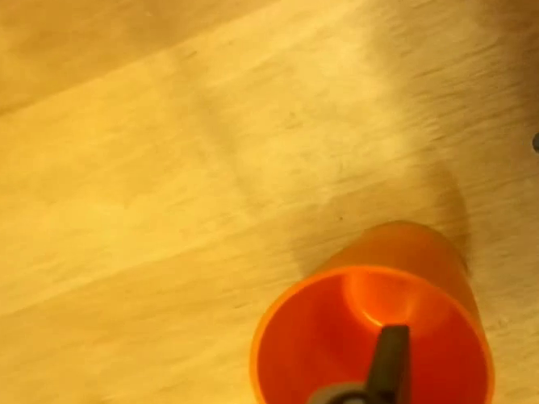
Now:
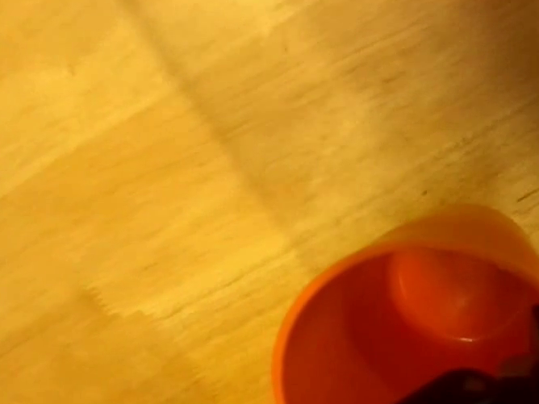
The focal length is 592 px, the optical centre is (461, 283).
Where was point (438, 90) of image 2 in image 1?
[483, 275]
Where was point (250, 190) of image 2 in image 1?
hidden
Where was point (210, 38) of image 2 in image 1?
[268, 197]
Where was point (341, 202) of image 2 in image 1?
hidden
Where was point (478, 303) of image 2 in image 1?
out of view
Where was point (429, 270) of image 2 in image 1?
out of view
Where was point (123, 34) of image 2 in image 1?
[182, 181]
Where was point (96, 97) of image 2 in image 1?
[145, 233]
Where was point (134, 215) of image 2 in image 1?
[162, 341]
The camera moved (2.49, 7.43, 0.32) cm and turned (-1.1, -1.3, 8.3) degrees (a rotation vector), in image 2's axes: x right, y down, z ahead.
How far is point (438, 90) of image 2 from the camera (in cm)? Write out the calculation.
Same point in image 1: (483, 275)
Lens distortion: small
With the camera's turn undone = (483, 275) rotated by (1.1, 1.3, -8.3) degrees = (494, 260)
Parallax in y = 260 - 90 = 170 px
Pixels from centre = 260 - 283 = -23 px
Depth = (focal length · move down - pixels from centre · move ahead) / parallax = (592 · 7.43 - (-23) · 0.32) / 170 = (4398.56 - (-7.36)) / 170 = 4405.92 / 170 = 25.9 cm
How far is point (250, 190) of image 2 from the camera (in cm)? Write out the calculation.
Same point in image 1: hidden, so can't triangulate
Depth by eye ≈ 27.7 cm
